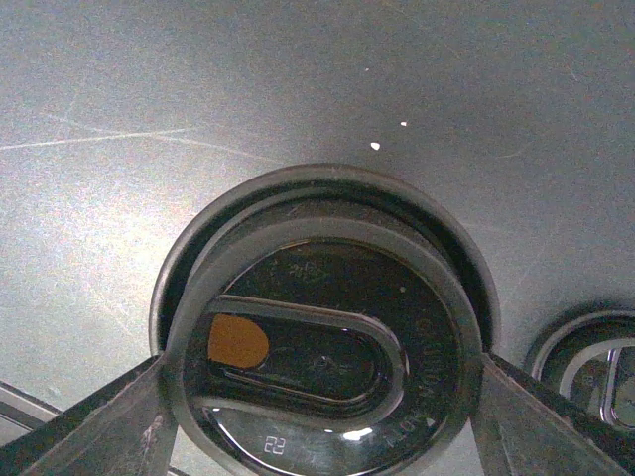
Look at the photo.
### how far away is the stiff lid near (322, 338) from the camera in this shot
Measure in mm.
89 millimetres.

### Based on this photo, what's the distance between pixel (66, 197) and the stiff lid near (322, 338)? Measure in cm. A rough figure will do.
18 centimetres.

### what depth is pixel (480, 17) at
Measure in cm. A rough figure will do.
18 centimetres.

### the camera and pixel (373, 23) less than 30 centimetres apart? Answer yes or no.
Yes.

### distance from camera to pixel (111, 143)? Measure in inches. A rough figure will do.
8 inches.

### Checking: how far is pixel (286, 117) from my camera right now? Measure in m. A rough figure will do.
0.19 metres.

